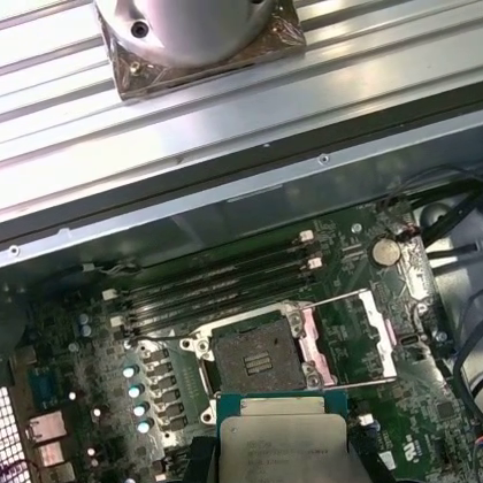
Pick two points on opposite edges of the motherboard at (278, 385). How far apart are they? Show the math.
True size: about 30.3 cm
Edge pixels: (32, 443), (453, 345)
Size in the image = sqrt((453 - 32)^2 + (443 - 345)^2) = 432 px
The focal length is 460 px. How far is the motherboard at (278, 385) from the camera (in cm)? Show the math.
Depth = focal length * true size / size in the image = 460 * 30.3 / 432 = 32.3 cm
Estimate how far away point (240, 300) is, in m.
0.337
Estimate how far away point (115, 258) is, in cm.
30.9
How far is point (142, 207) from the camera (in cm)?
19.5
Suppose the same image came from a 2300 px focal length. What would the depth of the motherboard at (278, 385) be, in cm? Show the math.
Depth = focal length * true size / size in the image = 2300 * 30.3 / 432 = 161.3 cm
